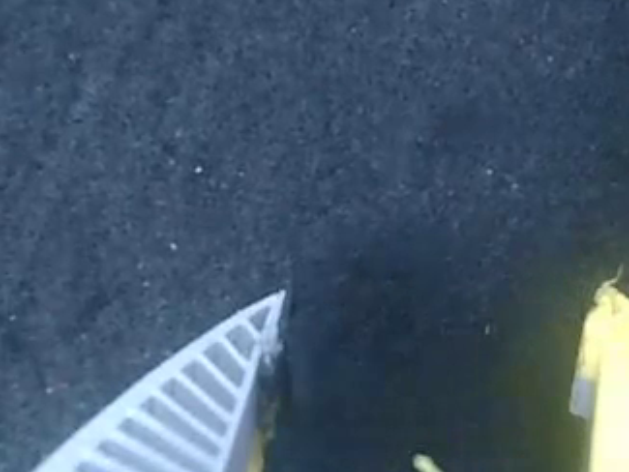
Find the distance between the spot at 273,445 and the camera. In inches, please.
I'd estimate 5.7 in.
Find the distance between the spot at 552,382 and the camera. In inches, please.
I'd estimate 5.7 in.
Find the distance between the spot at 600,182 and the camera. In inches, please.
I'd estimate 5.6 in.
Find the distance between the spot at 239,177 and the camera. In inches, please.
I'd estimate 5.5 in.
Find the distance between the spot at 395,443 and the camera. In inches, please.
I'd estimate 5.7 in.
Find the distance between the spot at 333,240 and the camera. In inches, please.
I'd estimate 5.5 in.
